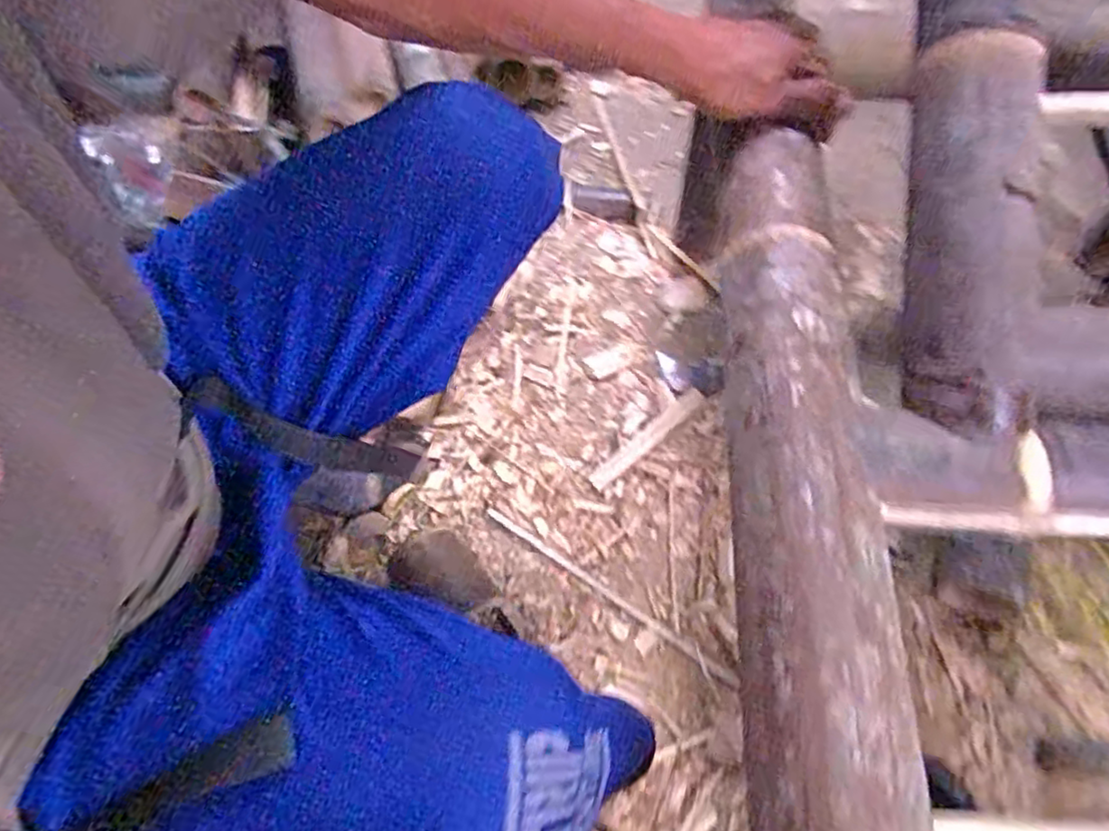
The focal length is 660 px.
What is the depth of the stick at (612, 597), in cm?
67.9
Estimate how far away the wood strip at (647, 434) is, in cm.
76.0
